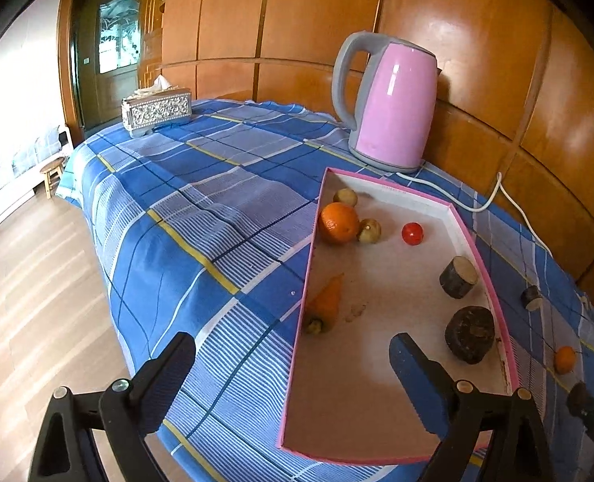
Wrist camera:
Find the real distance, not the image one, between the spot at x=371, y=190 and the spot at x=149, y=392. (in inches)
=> ~12.3 inches
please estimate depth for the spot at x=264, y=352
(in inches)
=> ~6.1 inches
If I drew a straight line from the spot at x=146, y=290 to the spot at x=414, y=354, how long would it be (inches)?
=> ~9.1 inches
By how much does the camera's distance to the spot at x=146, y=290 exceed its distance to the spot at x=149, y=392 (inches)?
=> ~5.8 inches
